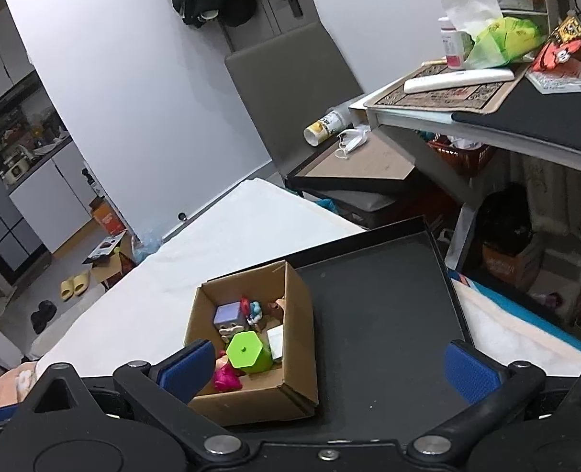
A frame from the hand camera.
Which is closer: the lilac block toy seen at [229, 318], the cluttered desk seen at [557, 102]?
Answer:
the cluttered desk
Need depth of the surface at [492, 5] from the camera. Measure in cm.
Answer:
44.9 cm
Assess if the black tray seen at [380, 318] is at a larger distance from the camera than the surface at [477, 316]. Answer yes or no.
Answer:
yes
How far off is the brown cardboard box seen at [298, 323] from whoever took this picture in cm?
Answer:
46.7 cm
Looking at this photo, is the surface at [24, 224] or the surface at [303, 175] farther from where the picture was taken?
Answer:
the surface at [24, 224]
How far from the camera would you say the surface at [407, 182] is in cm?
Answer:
69.7 cm
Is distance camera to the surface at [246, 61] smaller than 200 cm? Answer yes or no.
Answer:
yes
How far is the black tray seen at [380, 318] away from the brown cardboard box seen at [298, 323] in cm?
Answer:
12.5 cm
